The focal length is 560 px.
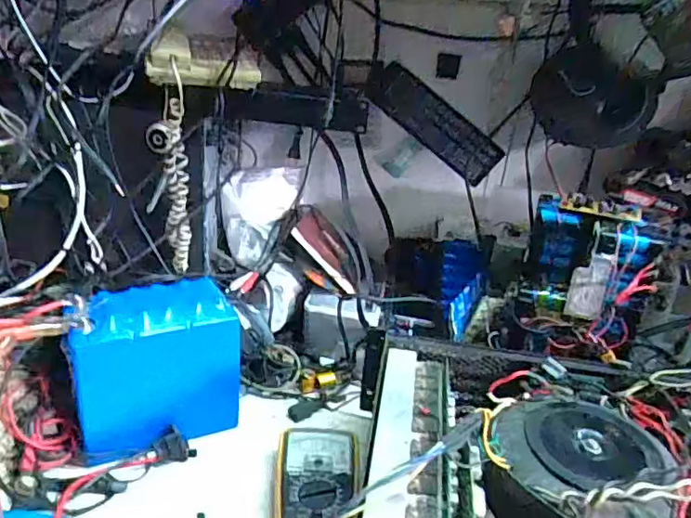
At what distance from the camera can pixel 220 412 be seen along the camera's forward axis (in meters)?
0.701

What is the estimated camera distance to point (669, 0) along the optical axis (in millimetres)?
597

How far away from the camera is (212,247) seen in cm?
86.3

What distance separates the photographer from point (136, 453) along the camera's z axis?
2.106 ft

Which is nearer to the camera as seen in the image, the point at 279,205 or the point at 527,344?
the point at 527,344

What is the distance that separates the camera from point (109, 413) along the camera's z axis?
62.8cm

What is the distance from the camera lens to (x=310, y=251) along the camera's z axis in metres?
0.843

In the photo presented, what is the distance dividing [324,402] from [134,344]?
0.282m

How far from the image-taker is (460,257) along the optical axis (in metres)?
0.815

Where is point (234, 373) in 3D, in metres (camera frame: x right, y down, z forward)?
(-0.135, 0.140, 0.687)

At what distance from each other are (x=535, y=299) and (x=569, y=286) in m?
0.048

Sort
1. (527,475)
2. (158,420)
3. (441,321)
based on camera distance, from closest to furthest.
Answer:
(527,475), (158,420), (441,321)

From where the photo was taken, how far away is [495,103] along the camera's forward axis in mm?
856

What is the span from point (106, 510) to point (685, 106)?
2.928 ft

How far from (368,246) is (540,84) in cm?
34.3

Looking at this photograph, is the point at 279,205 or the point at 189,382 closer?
the point at 189,382

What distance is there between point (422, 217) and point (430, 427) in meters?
0.409

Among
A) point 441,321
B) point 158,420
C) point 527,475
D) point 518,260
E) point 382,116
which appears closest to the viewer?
point 527,475

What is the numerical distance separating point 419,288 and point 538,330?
19.3 cm

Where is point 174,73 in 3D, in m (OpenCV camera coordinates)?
(-0.210, -0.227, 0.689)

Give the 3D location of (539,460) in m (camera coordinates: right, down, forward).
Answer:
(0.181, 0.189, 0.526)

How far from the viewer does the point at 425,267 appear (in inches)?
33.47

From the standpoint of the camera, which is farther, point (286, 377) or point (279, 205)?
point (279, 205)
